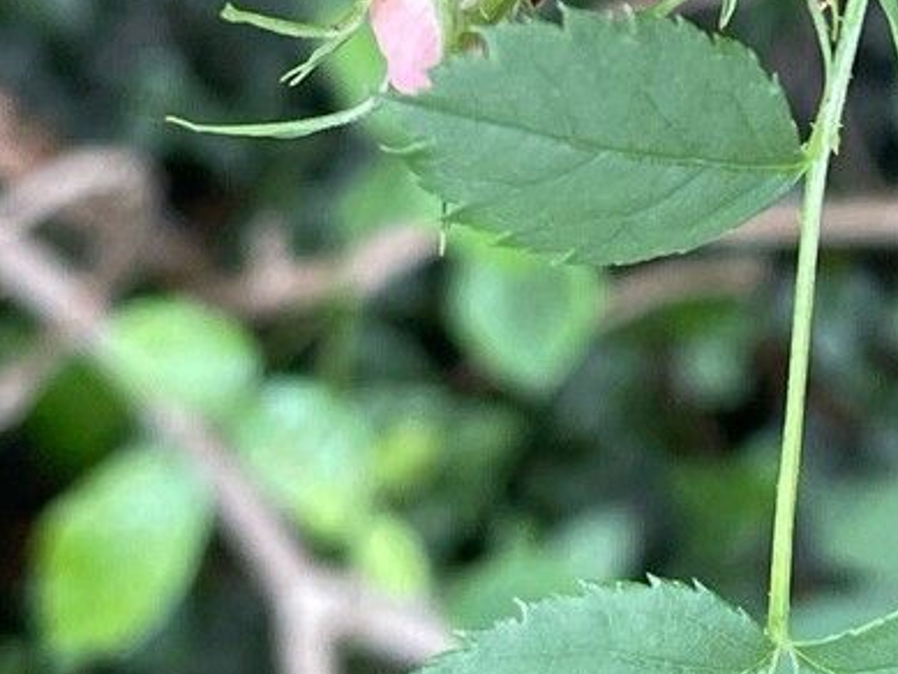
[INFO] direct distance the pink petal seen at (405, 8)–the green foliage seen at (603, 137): 18 mm
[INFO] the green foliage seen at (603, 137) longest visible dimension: 30 mm
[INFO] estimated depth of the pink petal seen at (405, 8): 214 mm
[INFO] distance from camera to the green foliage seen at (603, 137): 220 mm
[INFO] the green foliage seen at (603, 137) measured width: 17 mm
